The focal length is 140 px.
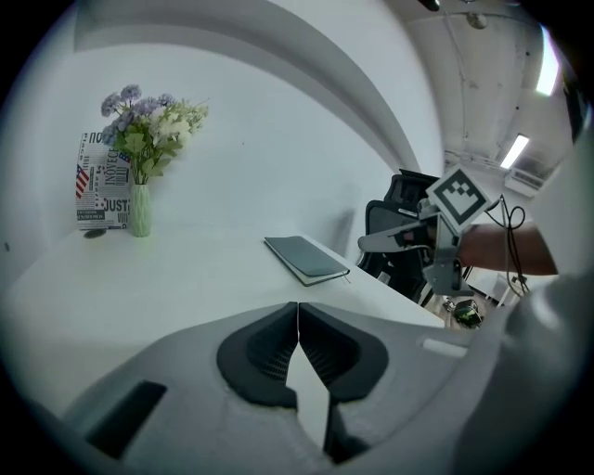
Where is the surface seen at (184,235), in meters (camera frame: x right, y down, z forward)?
(-0.308, -0.001, 0.320)

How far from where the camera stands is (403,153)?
887mm

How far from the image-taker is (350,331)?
64 millimetres

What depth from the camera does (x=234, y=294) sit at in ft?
0.653

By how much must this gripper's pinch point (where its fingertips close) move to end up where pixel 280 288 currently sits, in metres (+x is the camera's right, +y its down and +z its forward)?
(-0.038, 0.043, 0.132)

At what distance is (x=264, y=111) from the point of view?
378mm

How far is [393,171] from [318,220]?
91.5 cm

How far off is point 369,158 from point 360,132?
0.182m

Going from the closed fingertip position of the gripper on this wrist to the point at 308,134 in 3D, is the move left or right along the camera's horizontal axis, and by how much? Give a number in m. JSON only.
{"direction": "right", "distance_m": 0.037}

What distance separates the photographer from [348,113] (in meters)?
0.554

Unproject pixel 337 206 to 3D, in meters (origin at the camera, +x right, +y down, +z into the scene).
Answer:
(0.217, -0.159, 0.741)

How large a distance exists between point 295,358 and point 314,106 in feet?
2.472

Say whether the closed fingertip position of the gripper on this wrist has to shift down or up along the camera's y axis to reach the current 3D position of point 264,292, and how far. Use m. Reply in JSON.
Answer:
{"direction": "down", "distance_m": 0.043}

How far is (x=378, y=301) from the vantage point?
25.7cm

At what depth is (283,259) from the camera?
0.330 metres

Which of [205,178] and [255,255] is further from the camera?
[205,178]

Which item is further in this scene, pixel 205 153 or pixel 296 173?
pixel 296 173

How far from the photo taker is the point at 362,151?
0.704m

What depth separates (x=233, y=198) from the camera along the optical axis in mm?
439

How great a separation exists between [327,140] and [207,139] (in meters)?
0.482

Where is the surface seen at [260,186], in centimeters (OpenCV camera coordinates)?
(-13.3, -17.4, 47.8)

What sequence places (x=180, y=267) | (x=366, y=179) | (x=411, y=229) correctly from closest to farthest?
(x=411, y=229) → (x=180, y=267) → (x=366, y=179)

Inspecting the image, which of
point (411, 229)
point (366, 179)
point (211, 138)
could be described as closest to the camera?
point (411, 229)

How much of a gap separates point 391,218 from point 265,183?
637 millimetres

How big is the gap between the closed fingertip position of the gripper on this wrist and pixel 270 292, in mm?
135

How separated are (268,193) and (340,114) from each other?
1.723ft

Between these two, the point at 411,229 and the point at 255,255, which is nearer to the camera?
the point at 411,229
